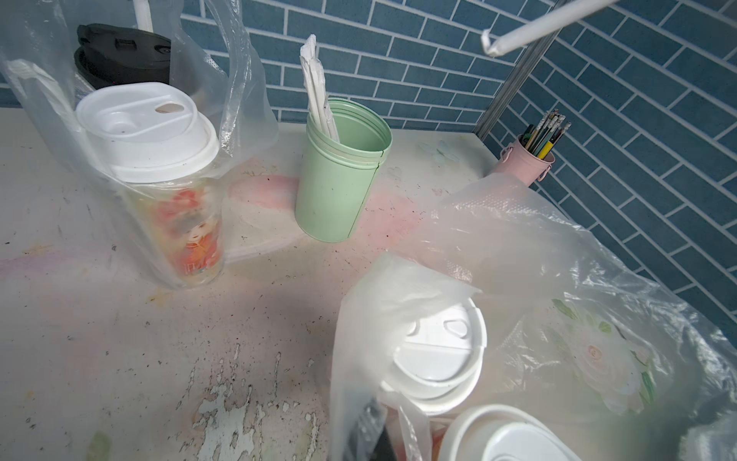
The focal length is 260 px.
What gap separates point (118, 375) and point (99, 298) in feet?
0.275

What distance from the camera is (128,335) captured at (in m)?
0.261

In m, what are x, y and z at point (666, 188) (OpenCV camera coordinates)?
(0.636, -0.117, 0.536)

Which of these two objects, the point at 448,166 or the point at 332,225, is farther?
the point at 448,166

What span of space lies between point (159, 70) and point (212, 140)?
83mm

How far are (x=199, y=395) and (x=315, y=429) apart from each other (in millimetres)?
119

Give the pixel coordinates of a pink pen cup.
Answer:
(522,160)

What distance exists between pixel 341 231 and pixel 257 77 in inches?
8.62

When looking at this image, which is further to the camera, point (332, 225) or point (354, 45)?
point (354, 45)

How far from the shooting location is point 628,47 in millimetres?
555

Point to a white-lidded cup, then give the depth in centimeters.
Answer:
(147,136), 17.4 centimeters

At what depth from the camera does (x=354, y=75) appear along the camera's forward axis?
559 mm

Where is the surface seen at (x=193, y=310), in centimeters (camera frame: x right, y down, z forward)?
(-18.8, 6.7, 29.2)

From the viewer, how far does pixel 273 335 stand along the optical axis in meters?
0.304

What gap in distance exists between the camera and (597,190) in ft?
2.068

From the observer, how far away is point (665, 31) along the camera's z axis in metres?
0.510

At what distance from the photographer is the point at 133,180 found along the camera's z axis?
0.553 ft

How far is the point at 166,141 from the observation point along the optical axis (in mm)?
177

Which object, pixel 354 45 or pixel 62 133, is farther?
pixel 354 45
